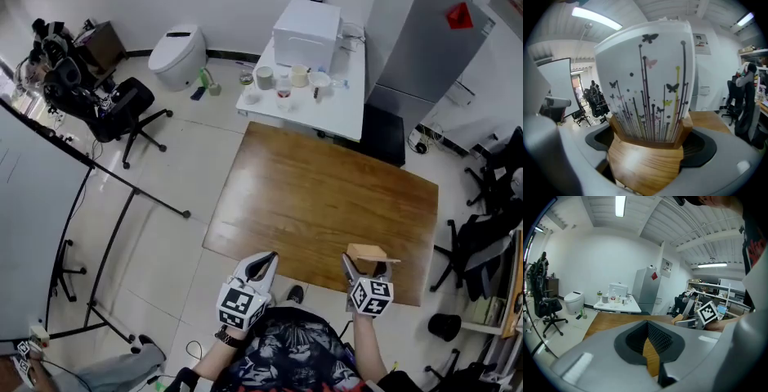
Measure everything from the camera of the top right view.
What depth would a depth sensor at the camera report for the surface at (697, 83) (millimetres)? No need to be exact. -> It's roughly 869 millimeters from the lens.
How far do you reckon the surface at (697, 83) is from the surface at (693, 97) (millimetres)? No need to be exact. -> 282 millimeters or so.
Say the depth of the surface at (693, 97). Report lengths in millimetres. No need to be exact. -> That's 967 millimeters.
